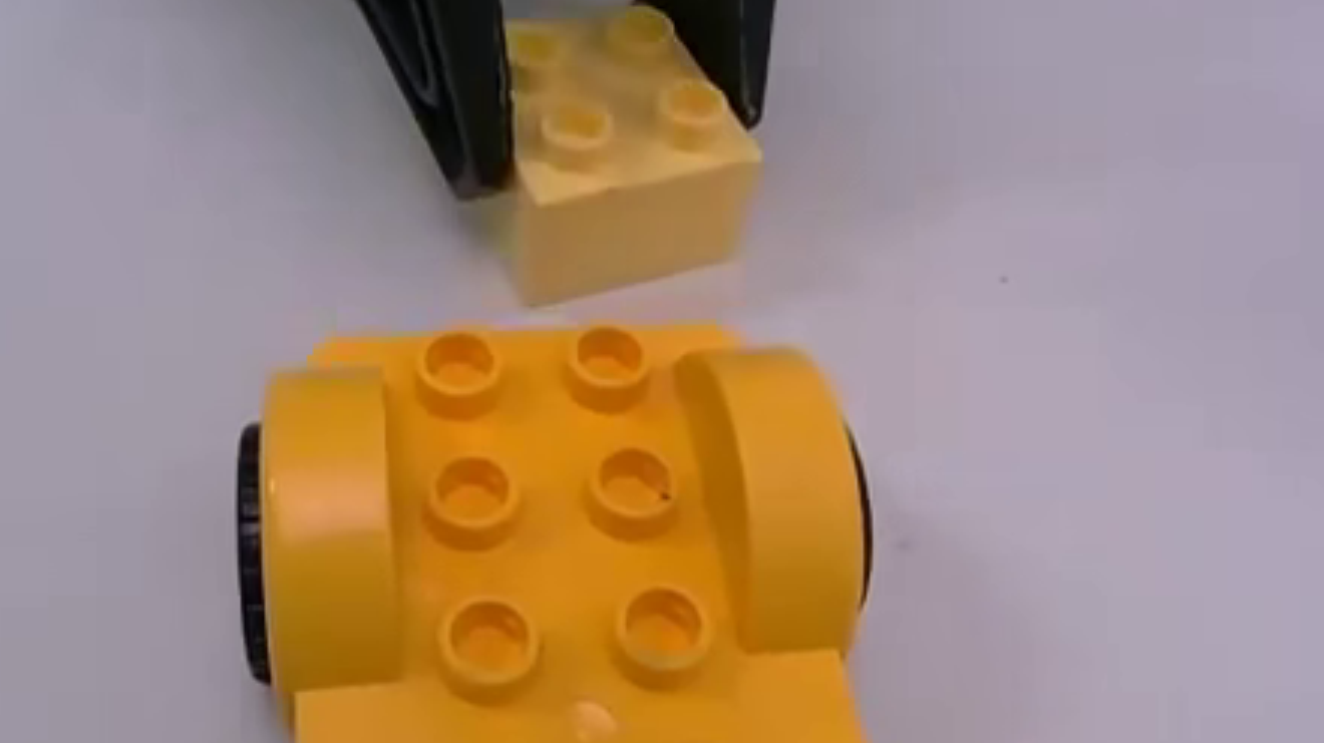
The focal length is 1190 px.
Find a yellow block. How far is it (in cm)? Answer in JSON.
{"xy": [633, 188], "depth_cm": 14.9}
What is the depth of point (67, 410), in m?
0.146
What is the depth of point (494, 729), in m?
0.105
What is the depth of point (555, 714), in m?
0.106
